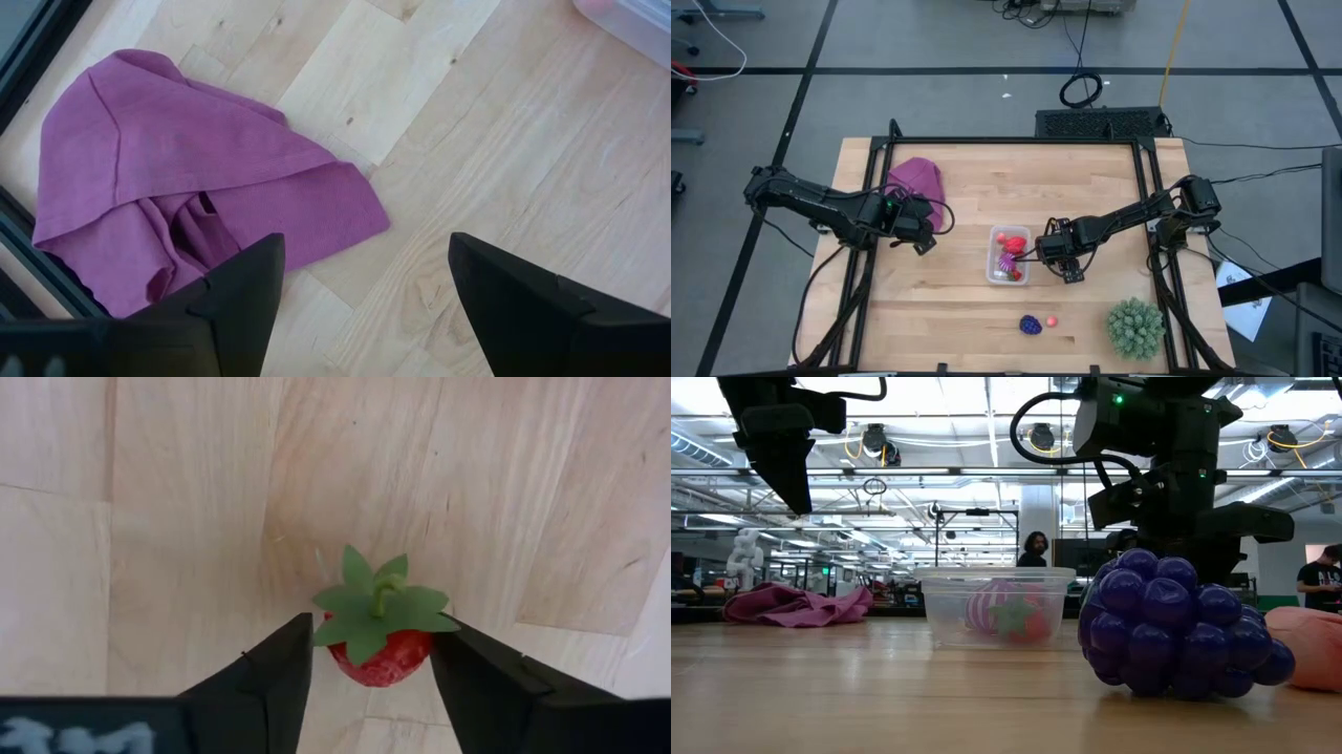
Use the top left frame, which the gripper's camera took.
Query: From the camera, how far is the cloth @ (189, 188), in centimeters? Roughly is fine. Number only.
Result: 24
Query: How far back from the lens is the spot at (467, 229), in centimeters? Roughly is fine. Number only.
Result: 23
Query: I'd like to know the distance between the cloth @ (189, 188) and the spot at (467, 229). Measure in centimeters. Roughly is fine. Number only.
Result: 19
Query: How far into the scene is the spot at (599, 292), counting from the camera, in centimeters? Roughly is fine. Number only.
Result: 7
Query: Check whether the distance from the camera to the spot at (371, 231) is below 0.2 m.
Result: no
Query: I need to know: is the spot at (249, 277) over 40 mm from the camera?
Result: yes
